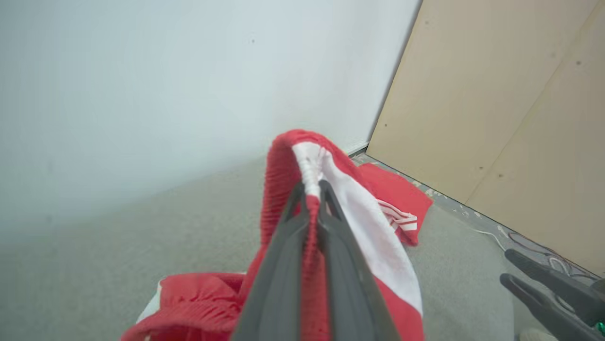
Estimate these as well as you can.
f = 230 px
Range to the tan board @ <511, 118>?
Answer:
0.768 m
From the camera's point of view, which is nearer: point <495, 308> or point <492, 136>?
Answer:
Point <495, 308>
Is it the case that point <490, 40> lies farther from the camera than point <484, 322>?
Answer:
Yes
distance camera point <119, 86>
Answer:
0.368 m
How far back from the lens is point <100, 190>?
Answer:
0.412 m
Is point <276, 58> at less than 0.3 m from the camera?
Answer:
No
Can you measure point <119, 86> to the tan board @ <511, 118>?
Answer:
1.107 m
